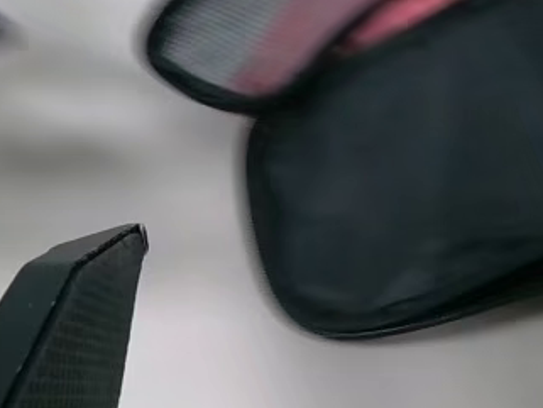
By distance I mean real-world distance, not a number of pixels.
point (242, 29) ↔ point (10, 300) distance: 24 cm.
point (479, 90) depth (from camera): 23 cm.
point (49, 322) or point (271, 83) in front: Point (49, 322).
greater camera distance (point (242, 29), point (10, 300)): Point (242, 29).
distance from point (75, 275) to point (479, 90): 19 cm.
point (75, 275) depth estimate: 8 cm.
